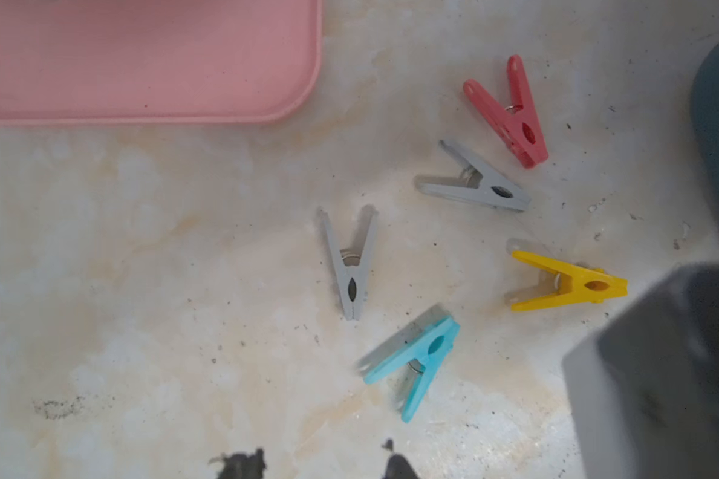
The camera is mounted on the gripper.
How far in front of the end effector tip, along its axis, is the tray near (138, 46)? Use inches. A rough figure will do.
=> about 8 in
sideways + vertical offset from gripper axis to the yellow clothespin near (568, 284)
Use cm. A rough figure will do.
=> 13 cm right, 3 cm down
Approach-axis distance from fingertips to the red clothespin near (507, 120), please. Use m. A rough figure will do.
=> about 0.15 m
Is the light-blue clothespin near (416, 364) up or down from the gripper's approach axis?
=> down
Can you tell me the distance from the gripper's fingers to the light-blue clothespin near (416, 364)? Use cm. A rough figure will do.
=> about 13 cm
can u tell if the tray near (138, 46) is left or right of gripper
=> left
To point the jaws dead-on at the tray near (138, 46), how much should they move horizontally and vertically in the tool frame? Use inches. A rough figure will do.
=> 4 in left, 3 in up
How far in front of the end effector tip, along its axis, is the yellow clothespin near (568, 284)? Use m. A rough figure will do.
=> about 0.11 m
